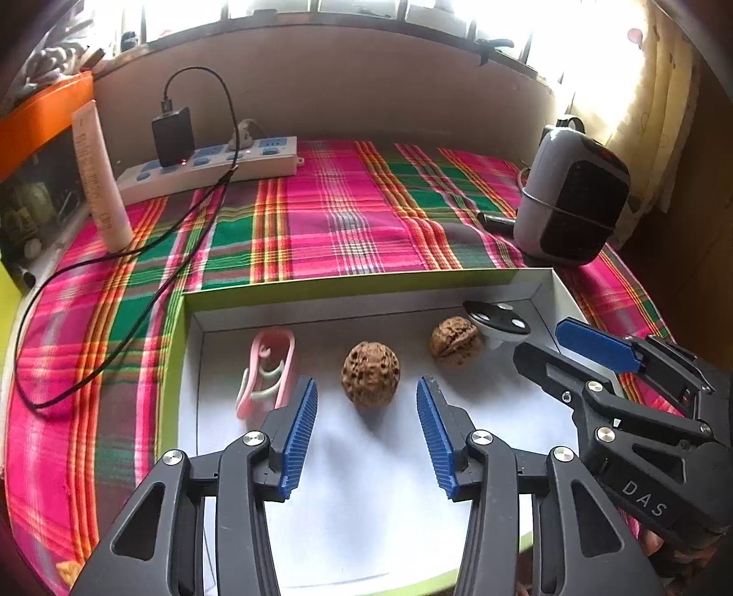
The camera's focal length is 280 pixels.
- Roughly how far is point (560, 176) from point (414, 158) in the actual scene, in centimetres?
- Looks like 23.3 cm.
- Roughly how far is point (348, 98) from point (578, 194) in the actual scene, in centimetres?
- Looks like 36.5 cm.
- Roughly how far is point (152, 159) from point (541, 172) in the actual scene, in centimetres?
- Looks like 54.3 cm.
- In this image, which is closer: point (414, 158) or point (541, 172)?
- Point (541, 172), by the look of it.
- Tell me the distance from the viewpoint to point (269, 256). Answer in centimetres.
- It's about 19.5 cm away.
- Need depth of point (348, 98) from the camera. Answer in centimetres.
- Maybe 35.5 cm.
- Taking point (578, 194) as the closer one, how much farther is point (152, 159), in centimetres?
- 14.8 cm.
